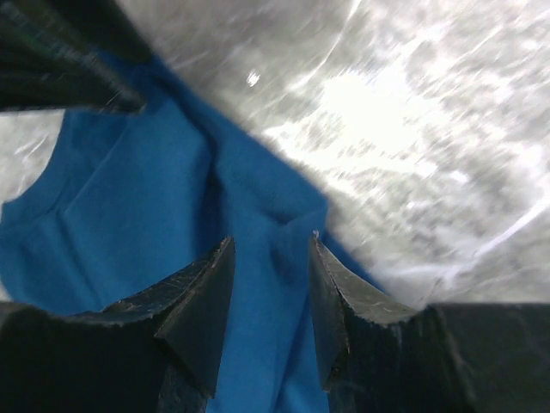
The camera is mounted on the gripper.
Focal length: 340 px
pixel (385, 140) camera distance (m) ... 0.169
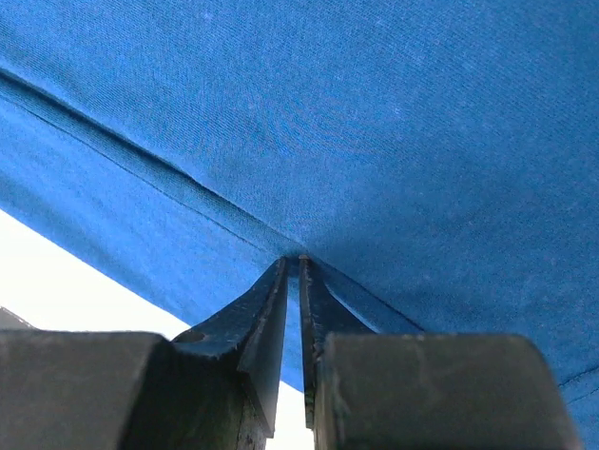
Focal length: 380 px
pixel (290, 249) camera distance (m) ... 0.145
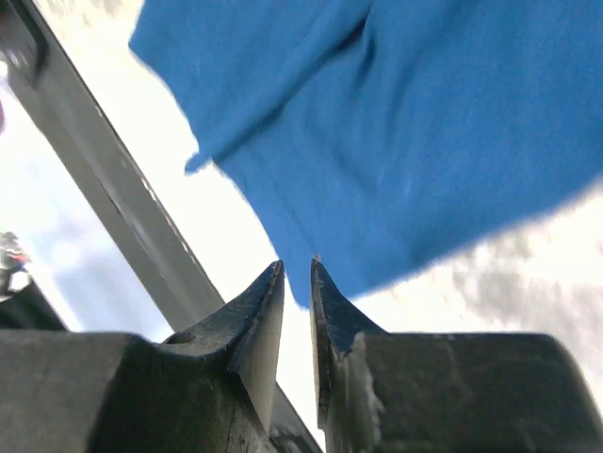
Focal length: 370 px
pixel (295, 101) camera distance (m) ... 0.187
